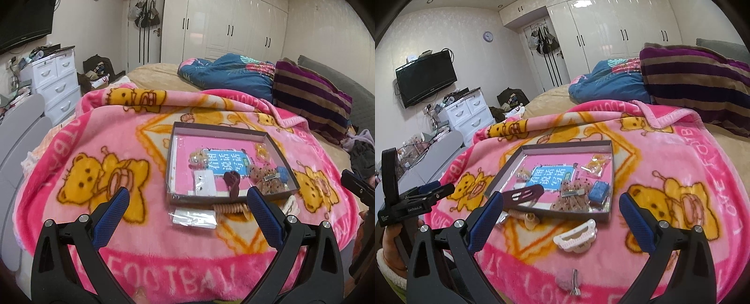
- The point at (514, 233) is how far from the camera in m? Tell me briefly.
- The depth is 0.26 m.
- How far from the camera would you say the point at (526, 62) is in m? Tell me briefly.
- It's 2.78 m away.
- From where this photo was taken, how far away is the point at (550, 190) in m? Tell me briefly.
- About 0.34 m from the camera.
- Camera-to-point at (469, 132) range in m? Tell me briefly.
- The camera is 1.30 m from the point at (469, 132).
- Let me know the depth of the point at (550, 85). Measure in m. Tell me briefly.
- 3.20 m, roughly.
